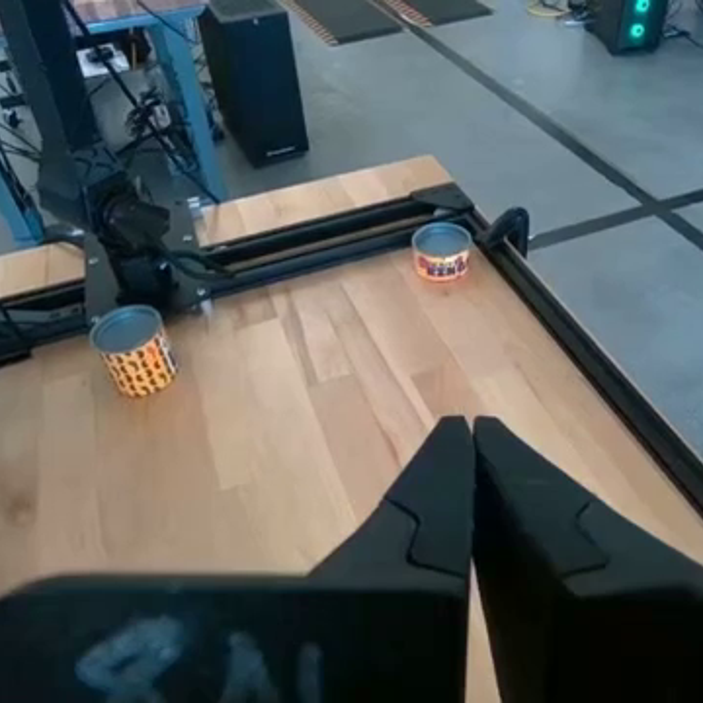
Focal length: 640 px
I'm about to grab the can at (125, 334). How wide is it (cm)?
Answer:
5.8 centimetres
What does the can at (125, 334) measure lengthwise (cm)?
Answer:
8.7 centimetres
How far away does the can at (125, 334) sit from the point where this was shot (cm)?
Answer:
57.6 centimetres
